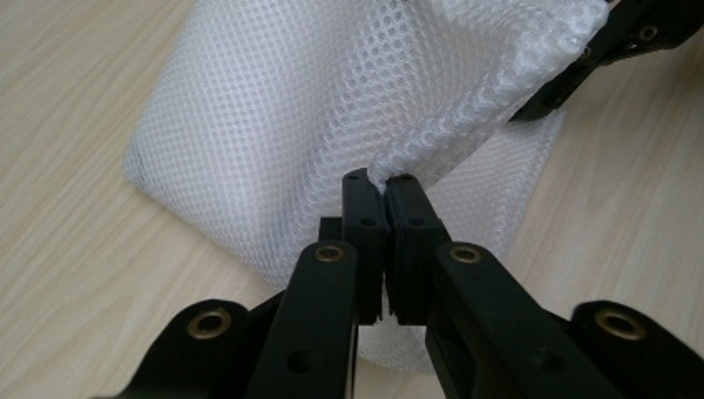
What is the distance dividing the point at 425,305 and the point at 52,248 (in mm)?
209

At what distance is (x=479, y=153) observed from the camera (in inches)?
7.18

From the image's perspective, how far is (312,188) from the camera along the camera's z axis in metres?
0.138

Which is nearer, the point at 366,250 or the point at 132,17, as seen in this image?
the point at 366,250

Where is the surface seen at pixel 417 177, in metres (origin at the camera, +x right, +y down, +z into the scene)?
(0.020, -0.007, 0.108)

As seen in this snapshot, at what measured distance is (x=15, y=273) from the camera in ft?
0.618

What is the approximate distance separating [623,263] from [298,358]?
0.595 ft

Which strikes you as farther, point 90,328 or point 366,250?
point 90,328

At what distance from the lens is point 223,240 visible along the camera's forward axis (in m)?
0.177

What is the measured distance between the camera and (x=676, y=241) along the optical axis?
0.173m

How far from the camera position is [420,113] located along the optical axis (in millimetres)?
117

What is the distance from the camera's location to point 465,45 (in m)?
0.103

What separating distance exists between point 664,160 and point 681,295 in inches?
2.80

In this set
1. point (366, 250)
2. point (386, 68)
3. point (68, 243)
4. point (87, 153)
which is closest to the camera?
point (366, 250)

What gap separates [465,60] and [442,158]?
3.0 centimetres

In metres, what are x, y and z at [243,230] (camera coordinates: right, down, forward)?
(-0.051, 0.014, 0.170)

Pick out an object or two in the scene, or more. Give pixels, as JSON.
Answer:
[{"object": "white mesh bag", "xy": [274, 125]}]

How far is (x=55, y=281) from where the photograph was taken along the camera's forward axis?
0.185 meters
